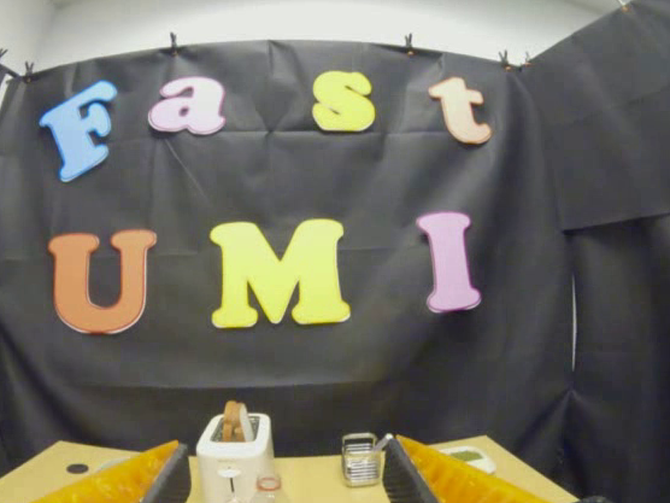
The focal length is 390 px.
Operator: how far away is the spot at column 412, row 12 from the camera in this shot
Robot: 1335 mm
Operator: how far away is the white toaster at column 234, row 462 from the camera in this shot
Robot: 528 mm
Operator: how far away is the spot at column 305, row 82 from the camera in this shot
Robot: 1125 mm
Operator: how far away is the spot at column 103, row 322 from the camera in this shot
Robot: 881 mm
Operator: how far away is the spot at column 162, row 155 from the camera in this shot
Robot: 1008 mm
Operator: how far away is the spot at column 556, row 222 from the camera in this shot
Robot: 1113 mm
